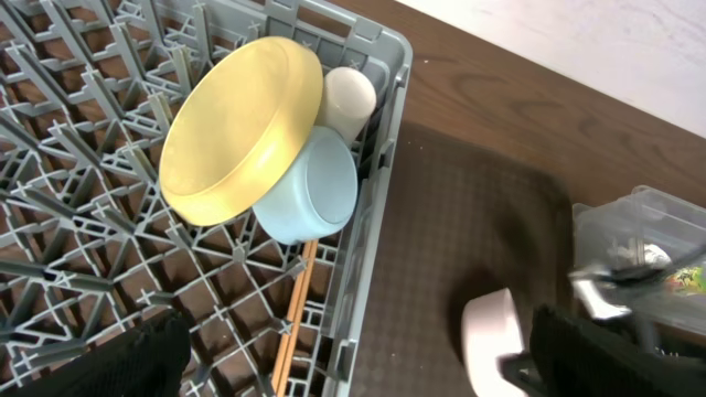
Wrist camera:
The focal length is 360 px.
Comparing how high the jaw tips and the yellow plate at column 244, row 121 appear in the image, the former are lower.
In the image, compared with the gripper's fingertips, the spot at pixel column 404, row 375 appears lower.
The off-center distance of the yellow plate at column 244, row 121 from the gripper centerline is 85 millimeters to the left.
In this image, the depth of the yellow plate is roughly 273 millimeters.
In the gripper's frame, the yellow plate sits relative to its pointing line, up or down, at 5 millimeters up.
